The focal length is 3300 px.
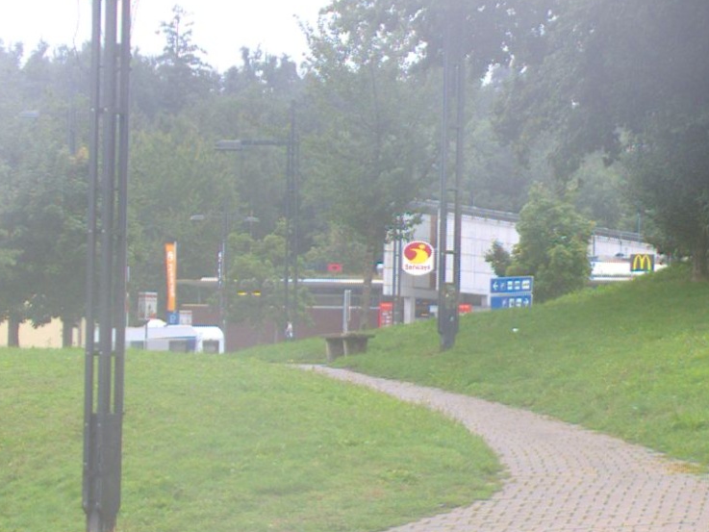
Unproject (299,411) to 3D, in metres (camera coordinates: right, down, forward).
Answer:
(-0.46, 1.22, 27.90)

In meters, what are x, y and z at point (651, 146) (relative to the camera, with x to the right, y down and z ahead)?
(5.11, -2.04, 56.72)

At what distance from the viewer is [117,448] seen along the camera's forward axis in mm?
23181

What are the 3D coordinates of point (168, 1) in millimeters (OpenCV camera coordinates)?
(-1311, -1858, 23404)

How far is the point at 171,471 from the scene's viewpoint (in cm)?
2590

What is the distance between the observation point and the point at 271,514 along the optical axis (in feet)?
79.1

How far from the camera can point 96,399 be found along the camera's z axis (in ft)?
93.9

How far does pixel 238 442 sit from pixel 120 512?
10.9ft

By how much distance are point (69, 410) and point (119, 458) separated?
518 centimetres

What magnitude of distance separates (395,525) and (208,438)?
4.03 meters

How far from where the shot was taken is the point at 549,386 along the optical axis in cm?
3813

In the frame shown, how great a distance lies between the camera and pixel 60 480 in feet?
86.6

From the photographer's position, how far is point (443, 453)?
2641 cm

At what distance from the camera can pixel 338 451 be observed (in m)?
26.1

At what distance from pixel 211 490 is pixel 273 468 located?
2.20 feet

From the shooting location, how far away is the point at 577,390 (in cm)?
3676
